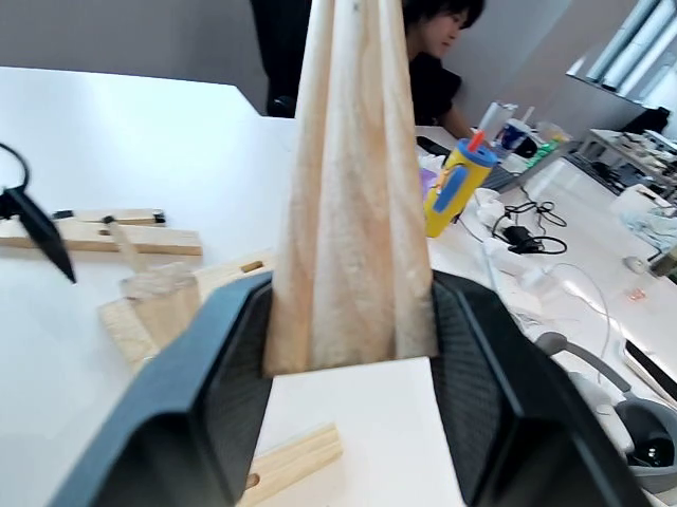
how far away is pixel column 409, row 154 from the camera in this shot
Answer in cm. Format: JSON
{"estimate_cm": 9.3}
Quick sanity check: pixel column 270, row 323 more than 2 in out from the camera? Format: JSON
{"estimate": true}
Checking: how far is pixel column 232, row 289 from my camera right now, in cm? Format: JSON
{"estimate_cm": 7.3}
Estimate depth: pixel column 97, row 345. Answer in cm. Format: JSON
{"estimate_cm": 35.9}
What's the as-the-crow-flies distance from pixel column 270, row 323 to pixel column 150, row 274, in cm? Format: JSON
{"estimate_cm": 14.1}
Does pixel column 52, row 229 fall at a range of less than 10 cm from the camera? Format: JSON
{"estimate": false}
